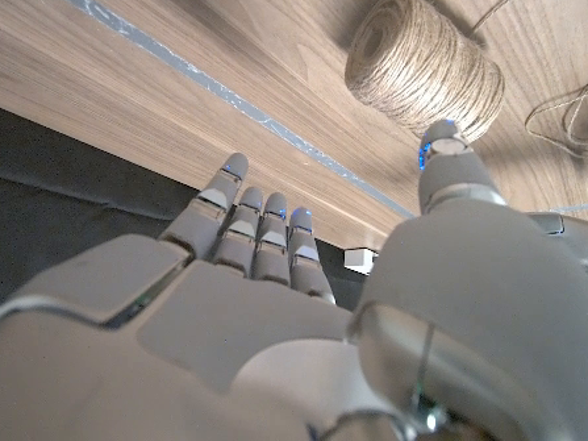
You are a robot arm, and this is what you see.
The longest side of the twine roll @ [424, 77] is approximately 4.5in.
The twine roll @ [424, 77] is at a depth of 7.3in.
